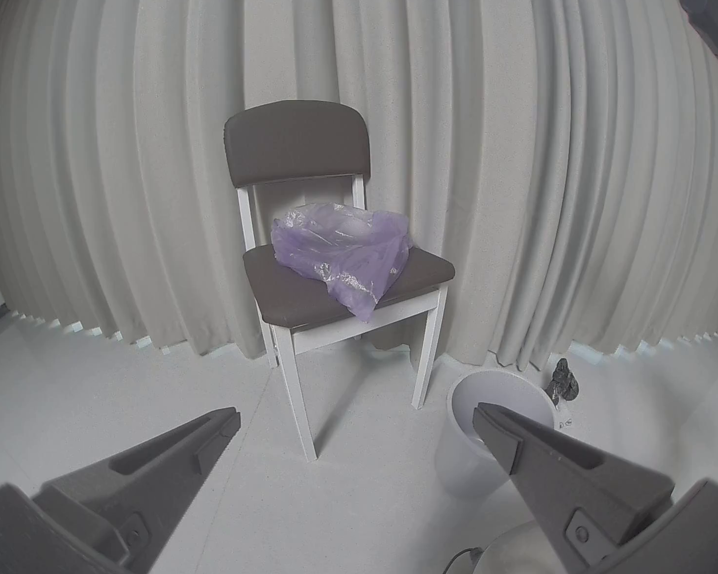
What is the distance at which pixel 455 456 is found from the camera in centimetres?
41.9

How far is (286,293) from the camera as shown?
0.383 m

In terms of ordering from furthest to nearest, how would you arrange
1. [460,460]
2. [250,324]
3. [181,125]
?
[250,324]
[181,125]
[460,460]

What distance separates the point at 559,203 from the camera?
54.6 cm

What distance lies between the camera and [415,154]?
0.602m

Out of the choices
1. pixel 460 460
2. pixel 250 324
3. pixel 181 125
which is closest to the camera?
pixel 460 460

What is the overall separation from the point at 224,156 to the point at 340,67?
0.410 metres

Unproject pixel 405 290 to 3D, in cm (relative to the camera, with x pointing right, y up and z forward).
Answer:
(8.2, -0.6, 45.1)

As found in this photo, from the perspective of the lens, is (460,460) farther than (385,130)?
No

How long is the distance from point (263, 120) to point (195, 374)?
2.683 ft

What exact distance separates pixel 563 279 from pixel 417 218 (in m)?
0.473

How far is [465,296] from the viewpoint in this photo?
2.525 feet

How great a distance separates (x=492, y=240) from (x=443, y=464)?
57.6 centimetres

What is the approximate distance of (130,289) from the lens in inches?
30.24

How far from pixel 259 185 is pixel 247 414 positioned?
66.1 centimetres

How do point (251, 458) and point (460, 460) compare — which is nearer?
point (460, 460)

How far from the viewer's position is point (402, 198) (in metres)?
0.660

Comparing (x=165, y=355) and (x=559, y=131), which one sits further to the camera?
(x=165, y=355)

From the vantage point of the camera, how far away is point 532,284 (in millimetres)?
664

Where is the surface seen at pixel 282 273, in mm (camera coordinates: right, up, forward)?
(-138, 25, 446)

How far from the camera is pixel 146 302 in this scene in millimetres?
766

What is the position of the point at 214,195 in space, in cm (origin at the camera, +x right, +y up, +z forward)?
(-38.1, 24.3, 59.4)

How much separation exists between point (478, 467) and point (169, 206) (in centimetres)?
99.9
